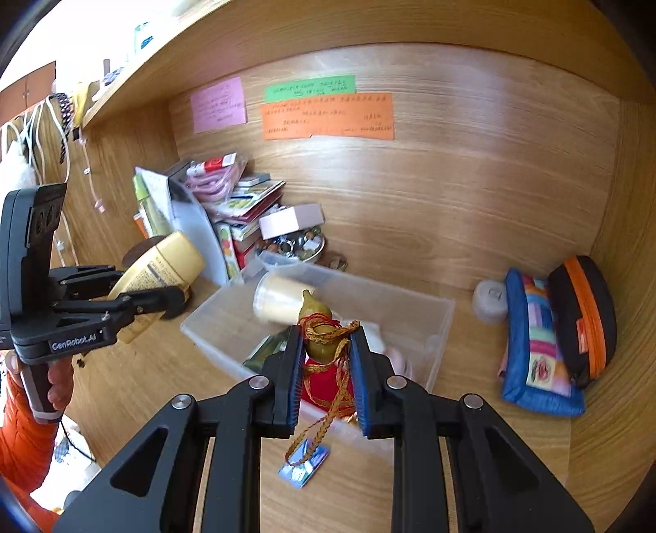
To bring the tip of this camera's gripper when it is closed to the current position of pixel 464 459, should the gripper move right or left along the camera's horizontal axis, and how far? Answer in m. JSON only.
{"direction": "right", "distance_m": 0.038}

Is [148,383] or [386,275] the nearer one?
[148,383]

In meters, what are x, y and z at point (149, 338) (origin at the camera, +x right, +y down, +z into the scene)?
(-0.282, 0.105, 0.327)

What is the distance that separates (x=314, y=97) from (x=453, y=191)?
8.91 inches

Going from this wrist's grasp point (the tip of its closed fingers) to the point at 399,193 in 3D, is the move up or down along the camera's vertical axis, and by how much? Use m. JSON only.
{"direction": "up", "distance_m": 0.147}

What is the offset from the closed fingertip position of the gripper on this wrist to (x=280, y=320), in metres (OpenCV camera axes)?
(-0.055, 0.021, 0.175)

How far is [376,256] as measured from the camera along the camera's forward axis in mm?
401

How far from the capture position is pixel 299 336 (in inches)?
4.24

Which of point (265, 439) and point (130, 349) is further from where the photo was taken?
point (130, 349)

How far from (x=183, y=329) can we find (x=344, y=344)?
21.6 cm

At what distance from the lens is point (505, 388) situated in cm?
18.7

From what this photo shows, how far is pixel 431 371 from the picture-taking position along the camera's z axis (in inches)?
7.20

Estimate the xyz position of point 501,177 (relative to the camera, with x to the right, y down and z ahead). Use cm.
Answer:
(22.0, -12.0, 24.2)

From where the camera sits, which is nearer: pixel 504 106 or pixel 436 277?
pixel 504 106

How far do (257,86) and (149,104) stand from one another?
257 millimetres

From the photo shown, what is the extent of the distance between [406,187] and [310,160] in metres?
0.149

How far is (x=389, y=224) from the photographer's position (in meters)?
0.361

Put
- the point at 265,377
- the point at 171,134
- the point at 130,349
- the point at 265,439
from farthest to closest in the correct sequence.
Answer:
1. the point at 171,134
2. the point at 130,349
3. the point at 265,439
4. the point at 265,377

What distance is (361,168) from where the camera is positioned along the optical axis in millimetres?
330

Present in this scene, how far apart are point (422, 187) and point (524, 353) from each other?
0.784ft

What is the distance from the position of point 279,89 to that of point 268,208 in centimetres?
19.4

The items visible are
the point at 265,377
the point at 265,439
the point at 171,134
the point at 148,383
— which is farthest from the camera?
the point at 171,134

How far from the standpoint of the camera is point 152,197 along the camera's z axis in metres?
0.347

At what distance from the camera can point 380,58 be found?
21.8 centimetres

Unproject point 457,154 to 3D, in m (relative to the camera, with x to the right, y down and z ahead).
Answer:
(0.164, -0.147, 0.256)

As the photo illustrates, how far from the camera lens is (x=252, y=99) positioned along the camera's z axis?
0.323 m

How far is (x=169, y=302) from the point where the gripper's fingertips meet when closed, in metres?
0.124
